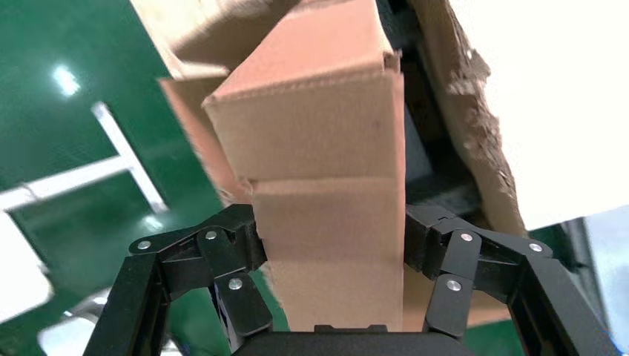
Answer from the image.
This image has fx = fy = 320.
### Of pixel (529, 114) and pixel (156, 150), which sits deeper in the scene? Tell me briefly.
Pixel (156, 150) sits farther back.

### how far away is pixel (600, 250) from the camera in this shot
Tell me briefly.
55.2 cm, roughly.

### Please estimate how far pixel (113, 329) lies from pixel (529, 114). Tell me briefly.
Roughly 56.2 cm.

